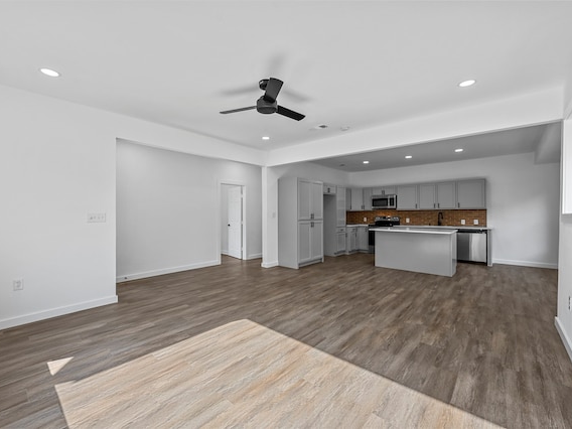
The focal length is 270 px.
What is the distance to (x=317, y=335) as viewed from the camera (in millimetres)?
2857

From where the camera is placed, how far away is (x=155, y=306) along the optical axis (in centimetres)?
369

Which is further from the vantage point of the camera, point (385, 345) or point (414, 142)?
point (414, 142)

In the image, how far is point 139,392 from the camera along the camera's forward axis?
1.90m

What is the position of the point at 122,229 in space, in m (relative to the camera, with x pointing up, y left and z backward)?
(-0.28, 3.11, -5.00)

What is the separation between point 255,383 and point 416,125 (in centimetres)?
405

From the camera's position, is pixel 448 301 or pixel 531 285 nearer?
pixel 448 301

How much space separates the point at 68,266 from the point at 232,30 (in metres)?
3.43

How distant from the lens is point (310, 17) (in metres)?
1.97

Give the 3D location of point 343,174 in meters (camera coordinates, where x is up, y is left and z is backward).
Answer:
(1.37, -1.97, -9.41)

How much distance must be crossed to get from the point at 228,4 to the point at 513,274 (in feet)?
22.7

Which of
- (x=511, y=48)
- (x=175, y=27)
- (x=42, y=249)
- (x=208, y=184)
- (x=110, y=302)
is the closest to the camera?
(x=175, y=27)

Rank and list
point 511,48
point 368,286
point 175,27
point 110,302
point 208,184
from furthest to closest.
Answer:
point 208,184 → point 368,286 → point 110,302 → point 511,48 → point 175,27

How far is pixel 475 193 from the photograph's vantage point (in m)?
7.08

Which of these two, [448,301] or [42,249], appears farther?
[448,301]

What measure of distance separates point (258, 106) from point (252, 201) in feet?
15.6

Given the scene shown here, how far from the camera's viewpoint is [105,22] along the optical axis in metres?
1.97

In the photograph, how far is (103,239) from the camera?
3.70 meters

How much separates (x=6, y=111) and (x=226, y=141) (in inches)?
123

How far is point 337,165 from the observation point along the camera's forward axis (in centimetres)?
814

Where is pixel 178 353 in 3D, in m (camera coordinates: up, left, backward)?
(-1.28, 0.99, -2.44)

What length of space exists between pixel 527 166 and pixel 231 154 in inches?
271

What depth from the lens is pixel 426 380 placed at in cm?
212
